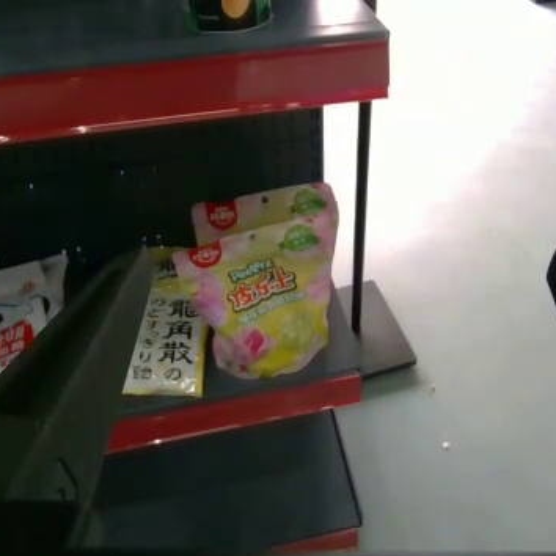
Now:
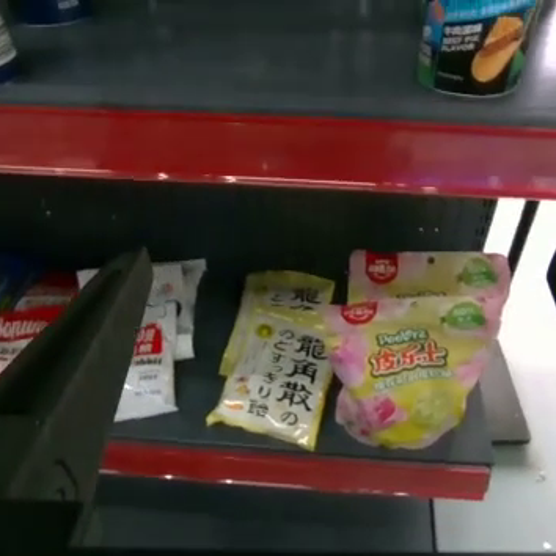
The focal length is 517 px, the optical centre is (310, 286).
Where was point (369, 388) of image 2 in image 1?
[235, 324]
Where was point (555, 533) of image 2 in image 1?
[452, 433]
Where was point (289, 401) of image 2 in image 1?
[170, 359]
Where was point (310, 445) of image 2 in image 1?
[198, 392]
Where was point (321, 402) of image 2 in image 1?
[201, 353]
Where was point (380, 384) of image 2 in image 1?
[244, 317]
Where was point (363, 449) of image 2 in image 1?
[247, 384]
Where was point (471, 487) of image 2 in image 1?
[349, 393]
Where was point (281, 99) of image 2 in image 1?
[64, 57]
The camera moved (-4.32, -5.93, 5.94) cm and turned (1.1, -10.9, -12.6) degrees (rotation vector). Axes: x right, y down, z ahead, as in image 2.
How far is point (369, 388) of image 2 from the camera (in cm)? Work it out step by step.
In image 1: (235, 324)
Lens distortion: small
Without the rotation = (235, 324) rotated by (-1.1, 10.9, 12.6) degrees = (326, 327)
Shift in y = 327 - 388 = -61 px
Pixels from centre = 327 - 286 = 41 px
Depth = (focal length · move down - pixels from centre · move ahead) / shift = (517 · (-5.93) - 41 · 5.94) / (-61) = (-3065.81 - 243.54) / (-61) = -3309.35 / (-61) = 54.3 cm
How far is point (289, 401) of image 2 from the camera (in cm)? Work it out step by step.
In image 1: (170, 359)
Lens distortion: small
Without the rotation = (170, 359) rotated by (-1.1, 10.9, 12.6) degrees = (258, 346)
Shift in y = 346 - 401 = -55 px
Pixels from centre = 346 - 286 = 60 px
Depth = (focal length · move down - pixels from centre · move ahead) / shift = (517 · (-5.93) - 60 · 5.94) / (-55) = (-3065.81 - 356.4) / (-55) = -3422.21 / (-55) = 62.2 cm
